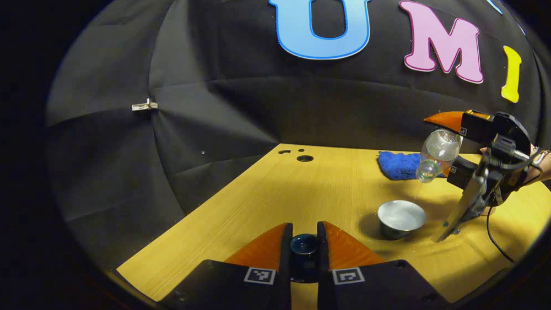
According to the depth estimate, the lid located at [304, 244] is 0.116 metres from the camera.
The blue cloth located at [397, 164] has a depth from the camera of 0.406 metres.
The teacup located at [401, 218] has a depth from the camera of 0.218 metres.
